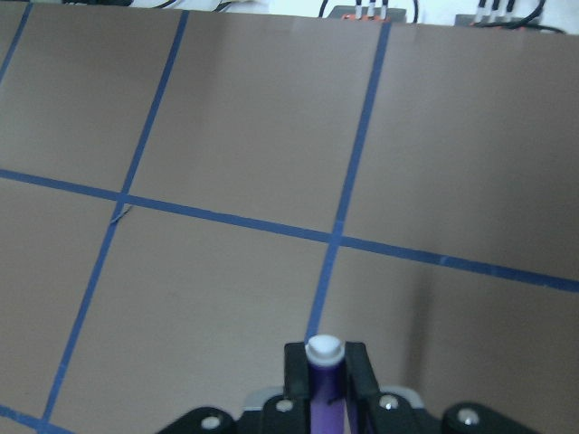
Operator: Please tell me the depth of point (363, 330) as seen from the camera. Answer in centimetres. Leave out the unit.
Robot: 37.5
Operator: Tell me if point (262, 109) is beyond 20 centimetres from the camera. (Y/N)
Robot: Y.
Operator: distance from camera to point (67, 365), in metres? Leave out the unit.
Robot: 0.423
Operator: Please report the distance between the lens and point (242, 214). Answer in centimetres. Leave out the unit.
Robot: 42.8
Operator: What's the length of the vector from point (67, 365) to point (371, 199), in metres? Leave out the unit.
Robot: 0.347
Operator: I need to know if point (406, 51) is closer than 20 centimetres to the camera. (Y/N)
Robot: N.
